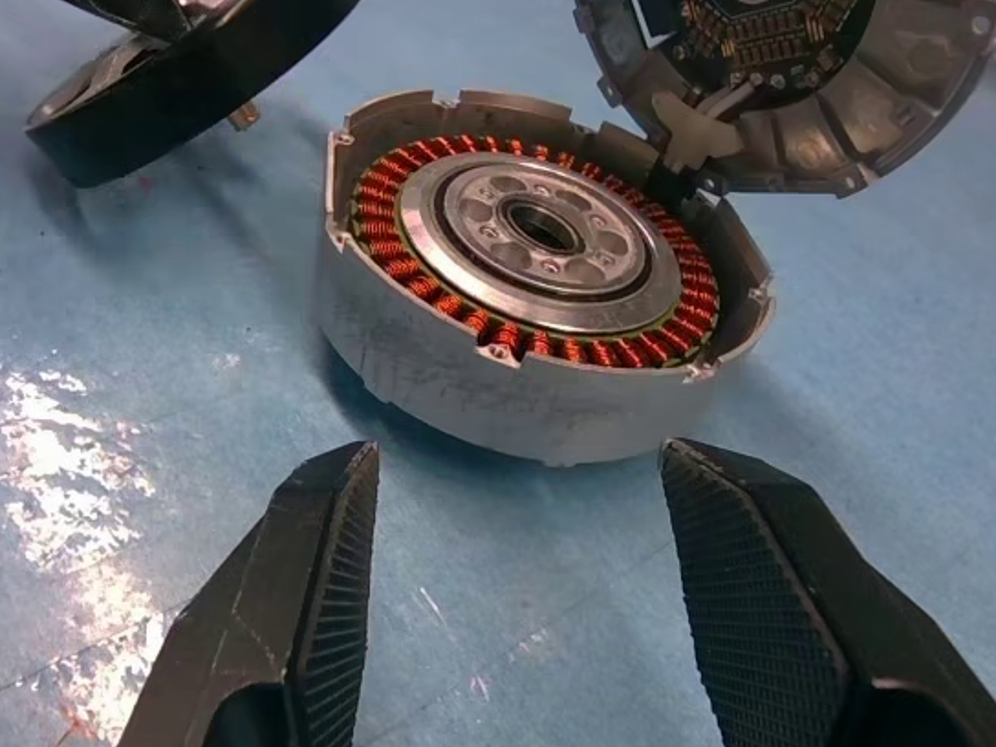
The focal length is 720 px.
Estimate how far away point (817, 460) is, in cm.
16.6
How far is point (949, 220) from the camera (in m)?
0.272
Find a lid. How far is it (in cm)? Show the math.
Location: (779, 66)
Endpoints: (603, 69), (982, 69)
Apparent size = 982 − 603 = 379 px
True size ≈ 7.9 cm
Distance = focal length × true size ÷ apparent size = 720 × 7.9 ÷ 379 = 15.0 cm
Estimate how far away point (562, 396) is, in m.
0.126
